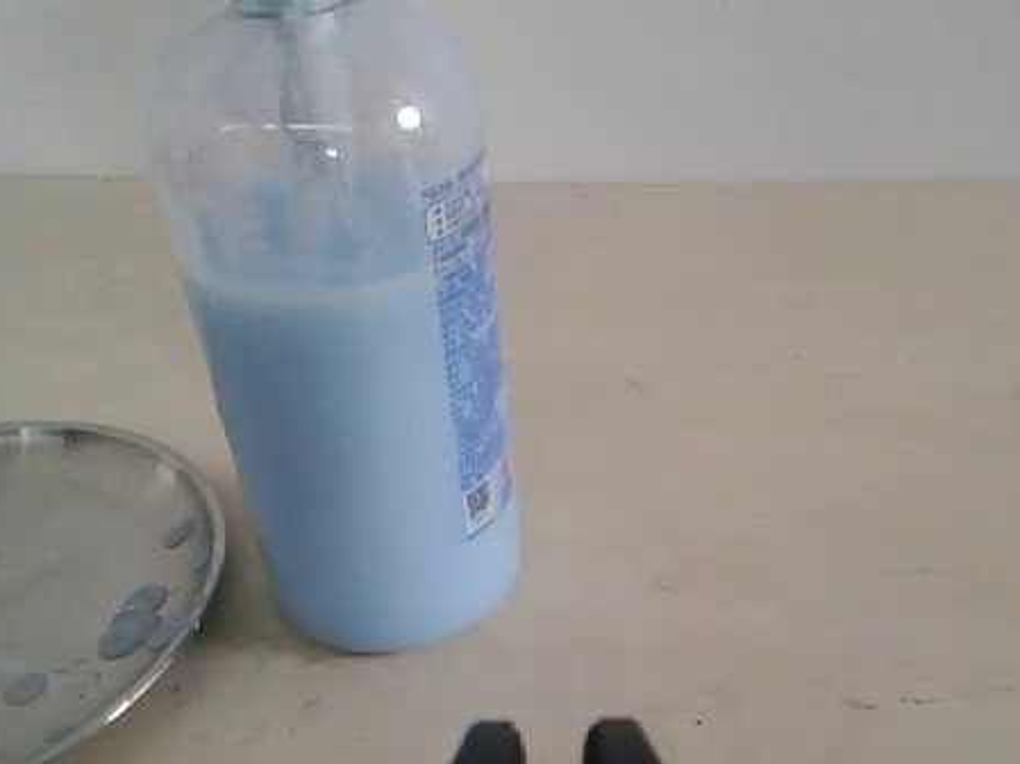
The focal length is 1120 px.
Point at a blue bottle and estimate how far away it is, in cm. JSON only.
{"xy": [314, 123], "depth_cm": 26.5}
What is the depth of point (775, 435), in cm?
44.6
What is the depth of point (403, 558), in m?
0.33
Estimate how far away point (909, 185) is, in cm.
63.5
